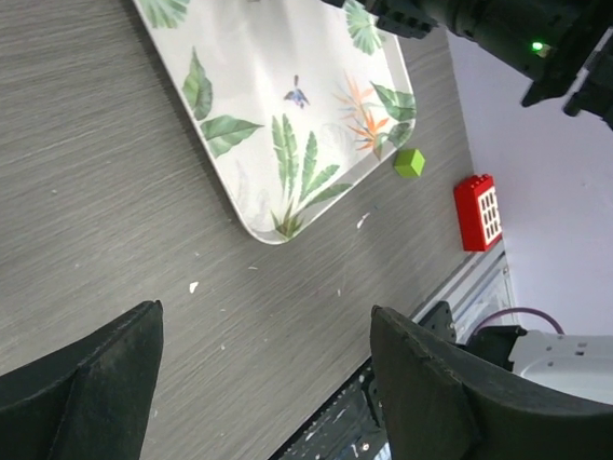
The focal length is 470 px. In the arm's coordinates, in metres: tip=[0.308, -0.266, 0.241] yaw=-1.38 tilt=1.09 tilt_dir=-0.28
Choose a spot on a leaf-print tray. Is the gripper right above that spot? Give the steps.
Leaf-print tray: pixel (287, 70)
Going straight down, the gripper lands at: (54, 289)
Offset right in the image ≈ 0.201 m
Offset up in the image ≈ 0.204 m
Image right, in the arm's axes = (cos(yaw), sin(yaw)) = (cos(-1.38), sin(-1.38)) = (0.190, -0.982)
Image up, in the arm's axes = (-sin(yaw), cos(yaw)) = (0.982, 0.190)
Move = offset right * image right + offset up * image up = 0.201 * (0.190, -0.982) + 0.204 * (0.982, 0.190) = (0.239, -0.159) m
Target = tip + move = (0.308, -0.266) + (0.239, -0.159) = (0.547, -0.425) m
Distance to move = sqrt(0.239^2 + (-0.159)^2) = 0.287 m
Lined up (within 0.02 m)? 0.287 >= 0.02, so no
